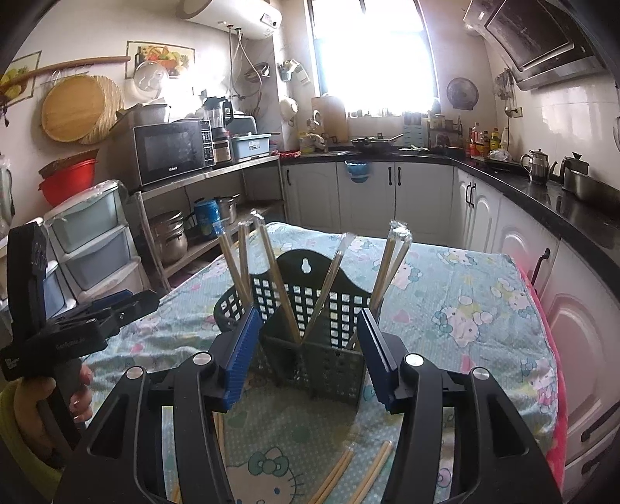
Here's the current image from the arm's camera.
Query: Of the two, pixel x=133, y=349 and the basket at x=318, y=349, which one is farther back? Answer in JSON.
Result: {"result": "pixel x=133, y=349"}
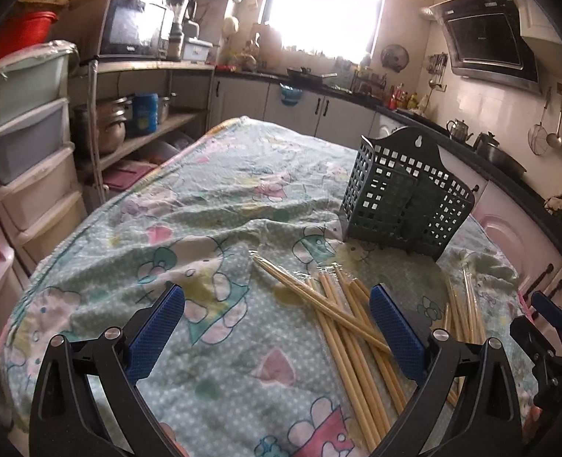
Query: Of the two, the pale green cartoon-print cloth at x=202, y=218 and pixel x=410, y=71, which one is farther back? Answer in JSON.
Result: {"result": "pixel x=410, y=71"}
